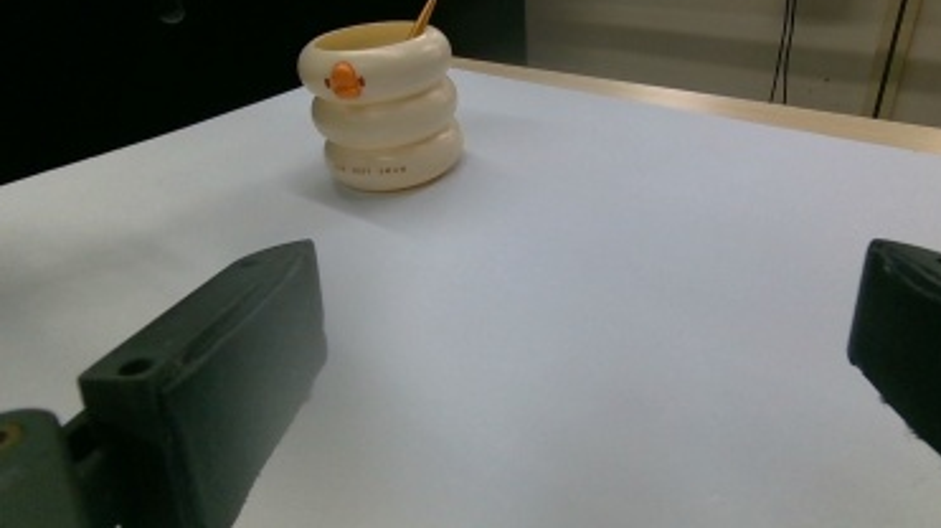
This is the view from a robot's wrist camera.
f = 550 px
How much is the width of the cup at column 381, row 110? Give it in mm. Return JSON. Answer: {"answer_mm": 98}
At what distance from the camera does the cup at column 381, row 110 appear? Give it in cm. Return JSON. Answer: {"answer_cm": 35.3}
